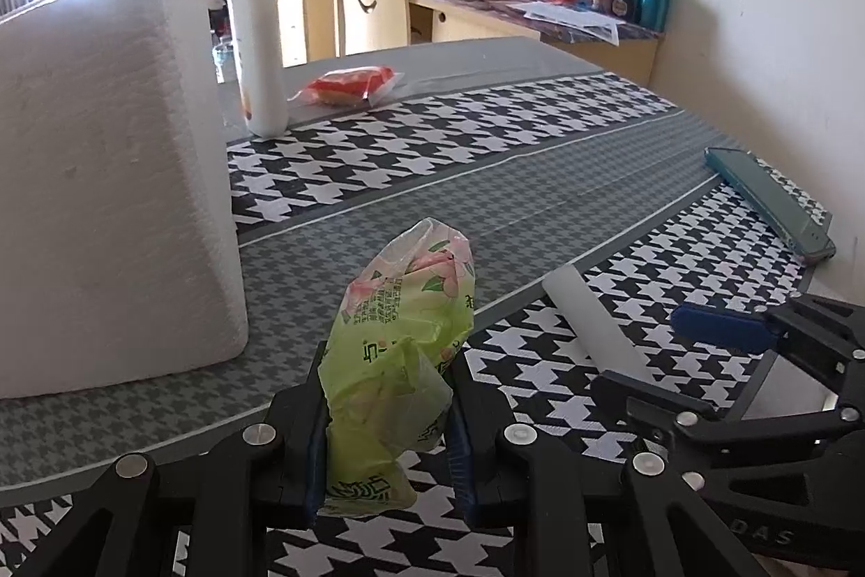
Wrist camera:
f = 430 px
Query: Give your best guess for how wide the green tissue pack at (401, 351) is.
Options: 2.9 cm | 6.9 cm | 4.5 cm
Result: 2.9 cm
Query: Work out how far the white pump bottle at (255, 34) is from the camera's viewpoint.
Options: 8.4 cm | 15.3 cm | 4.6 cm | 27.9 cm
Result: 27.9 cm
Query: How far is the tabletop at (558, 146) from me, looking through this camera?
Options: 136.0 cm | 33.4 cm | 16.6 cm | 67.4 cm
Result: 33.4 cm
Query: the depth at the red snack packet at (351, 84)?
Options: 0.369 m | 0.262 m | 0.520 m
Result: 0.369 m
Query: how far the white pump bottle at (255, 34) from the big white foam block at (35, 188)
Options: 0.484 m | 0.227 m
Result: 0.227 m
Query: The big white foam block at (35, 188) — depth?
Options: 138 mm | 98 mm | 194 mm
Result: 98 mm
